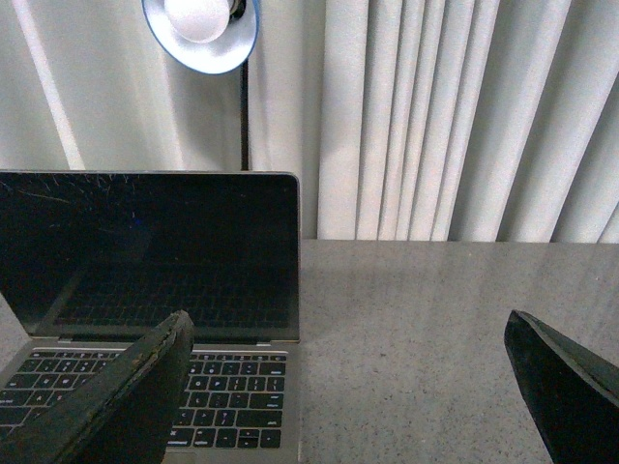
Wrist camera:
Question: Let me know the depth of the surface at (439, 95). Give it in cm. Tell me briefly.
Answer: Looks like 50.4 centimetres.

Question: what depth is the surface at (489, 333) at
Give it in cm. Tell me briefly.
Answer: Roughly 45.4 centimetres.

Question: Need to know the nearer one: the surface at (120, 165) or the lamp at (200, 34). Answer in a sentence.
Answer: The lamp at (200, 34) is nearer the lens.

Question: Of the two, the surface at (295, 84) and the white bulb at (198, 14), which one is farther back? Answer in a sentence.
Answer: I'd go with the surface at (295, 84).

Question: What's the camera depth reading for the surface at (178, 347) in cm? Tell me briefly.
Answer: 9.0 centimetres, roughly.

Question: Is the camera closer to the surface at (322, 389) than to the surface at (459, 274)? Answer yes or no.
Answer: yes

